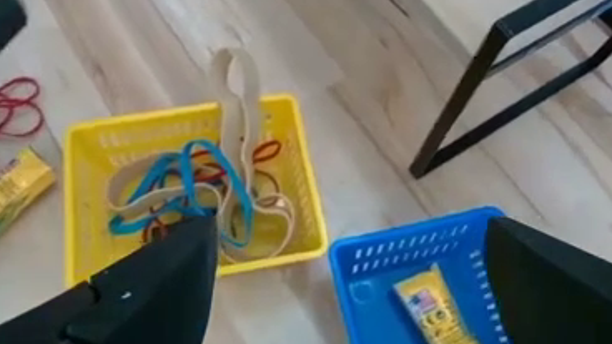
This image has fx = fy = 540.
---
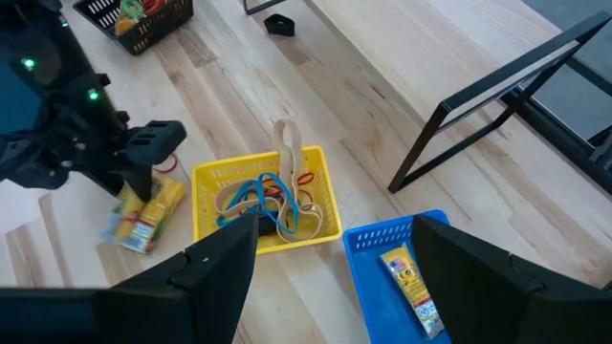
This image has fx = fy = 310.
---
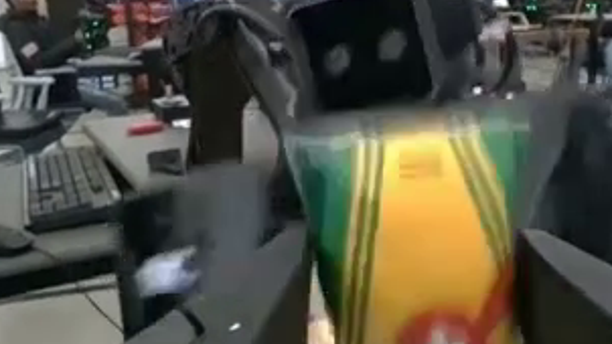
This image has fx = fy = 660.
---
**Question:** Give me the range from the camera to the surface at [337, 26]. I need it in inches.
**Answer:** 8 inches

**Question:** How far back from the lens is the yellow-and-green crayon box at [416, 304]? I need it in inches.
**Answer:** 4 inches

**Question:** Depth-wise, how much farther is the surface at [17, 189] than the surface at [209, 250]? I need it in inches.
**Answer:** 43 inches

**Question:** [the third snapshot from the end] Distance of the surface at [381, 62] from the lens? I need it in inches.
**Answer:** 18 inches

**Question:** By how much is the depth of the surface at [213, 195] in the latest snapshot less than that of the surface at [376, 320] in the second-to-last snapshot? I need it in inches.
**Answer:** 5 inches

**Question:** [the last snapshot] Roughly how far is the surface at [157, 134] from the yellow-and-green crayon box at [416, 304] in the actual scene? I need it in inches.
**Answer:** 51 inches

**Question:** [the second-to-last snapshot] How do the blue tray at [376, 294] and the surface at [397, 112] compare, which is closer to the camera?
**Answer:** The blue tray at [376, 294]

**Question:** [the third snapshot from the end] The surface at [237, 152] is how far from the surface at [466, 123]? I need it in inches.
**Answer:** 7 inches

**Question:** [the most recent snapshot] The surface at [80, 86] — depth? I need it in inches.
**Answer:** 156 inches

